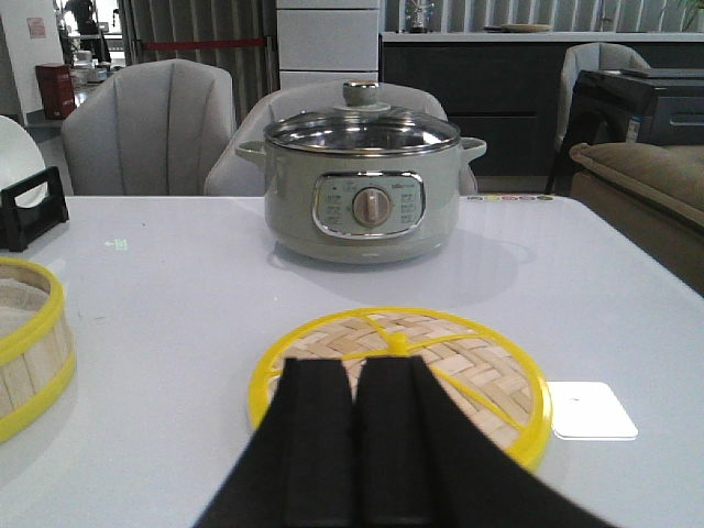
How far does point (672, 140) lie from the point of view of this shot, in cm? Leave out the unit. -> 172.3
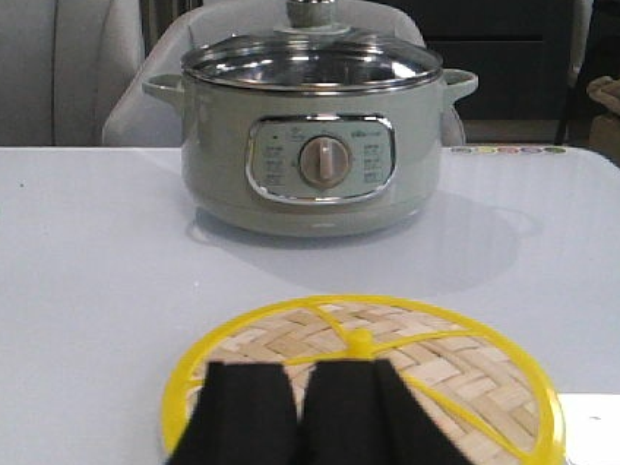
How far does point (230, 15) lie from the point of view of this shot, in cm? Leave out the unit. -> 102.2
